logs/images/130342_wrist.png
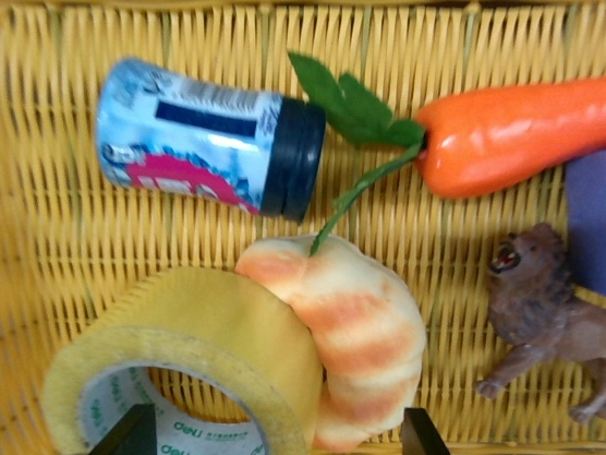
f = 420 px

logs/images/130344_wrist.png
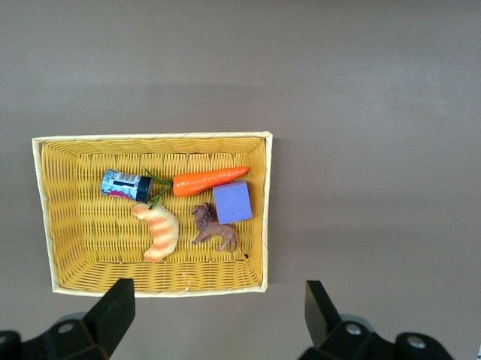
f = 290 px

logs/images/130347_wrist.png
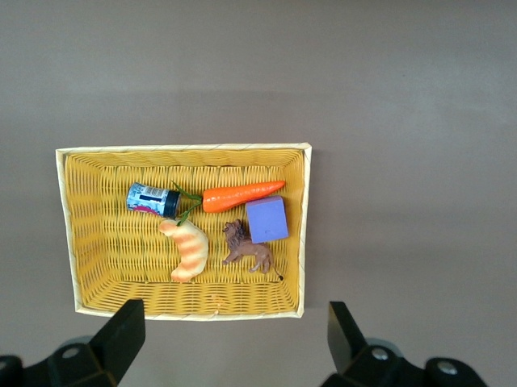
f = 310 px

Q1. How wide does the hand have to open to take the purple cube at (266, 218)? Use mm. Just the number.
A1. 61

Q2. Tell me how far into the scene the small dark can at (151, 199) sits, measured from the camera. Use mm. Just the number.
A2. 502

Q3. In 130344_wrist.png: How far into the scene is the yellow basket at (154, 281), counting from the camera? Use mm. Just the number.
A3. 543

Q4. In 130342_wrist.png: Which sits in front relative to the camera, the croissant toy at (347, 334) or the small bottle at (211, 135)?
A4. small bottle

